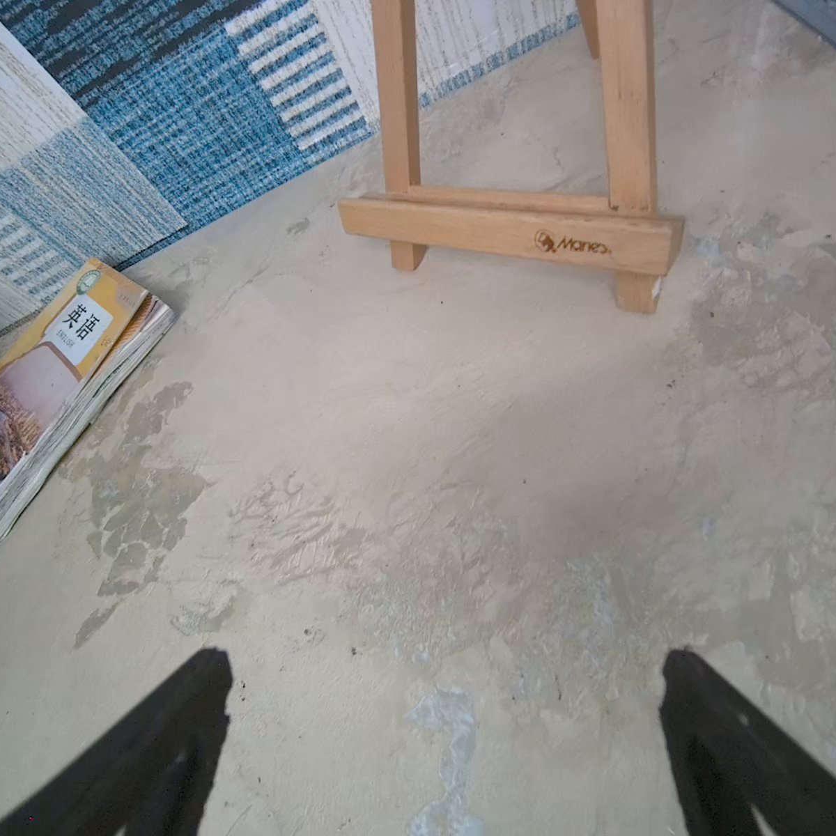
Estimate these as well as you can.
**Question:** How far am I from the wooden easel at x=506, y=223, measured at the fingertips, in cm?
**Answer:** 19.8

